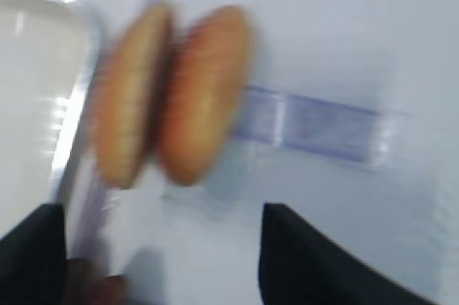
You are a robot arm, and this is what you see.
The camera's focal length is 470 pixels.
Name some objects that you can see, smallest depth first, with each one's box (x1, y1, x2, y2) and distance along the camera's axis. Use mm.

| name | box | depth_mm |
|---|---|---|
| orange-brown bread roll | [158, 6, 253, 185] | 207 |
| orange-brown bread roll | [93, 4, 173, 188] | 212 |

